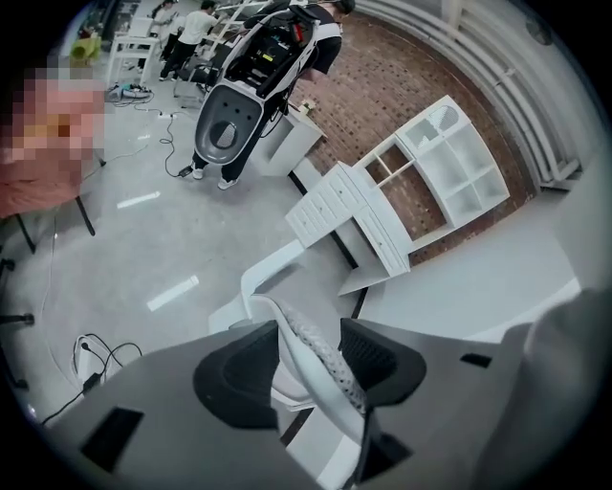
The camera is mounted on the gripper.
From the camera's viewpoint, the closer of the spot at (220, 171) and the spot at (231, 150) is the spot at (231, 150).
Of the spot at (293, 196) and the spot at (306, 257), the one farther from the camera is the spot at (293, 196).
Checking the spot at (299, 234) against the spot at (420, 326), the one with less depth is the spot at (420, 326).
Taking depth into account, the spot at (220, 171) and the spot at (322, 266) are 1.37 m apart.
The spot at (322, 266) sits 1.50 m from the camera.
The spot at (420, 326) and the spot at (299, 234) are 1.26 m apart.
